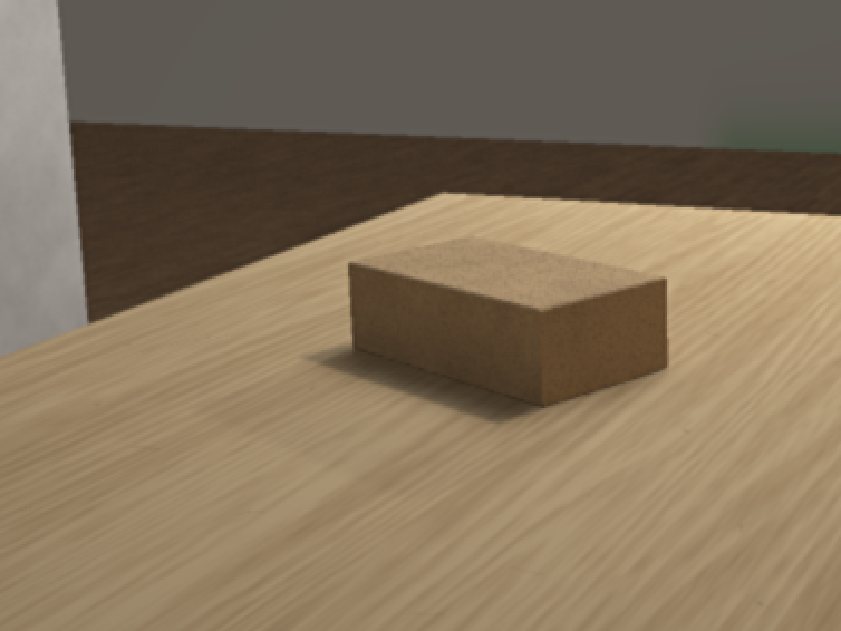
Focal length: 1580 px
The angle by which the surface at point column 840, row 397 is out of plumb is 90°.
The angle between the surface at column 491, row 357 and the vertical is 0°.
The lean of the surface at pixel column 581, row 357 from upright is 0°.
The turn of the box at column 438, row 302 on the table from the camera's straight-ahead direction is 38°.
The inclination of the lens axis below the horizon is 15°.
